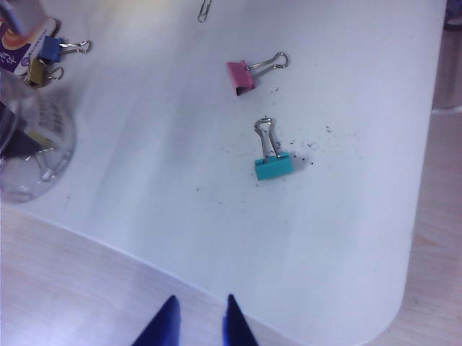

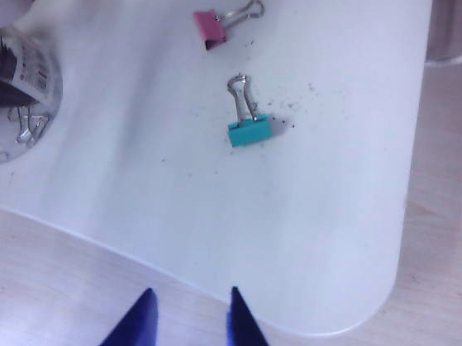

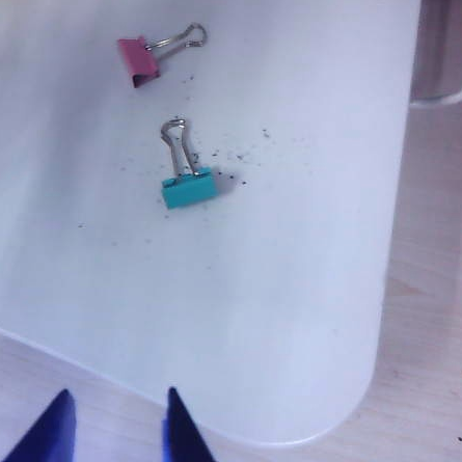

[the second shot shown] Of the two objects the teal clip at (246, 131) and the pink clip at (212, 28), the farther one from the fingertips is the pink clip.
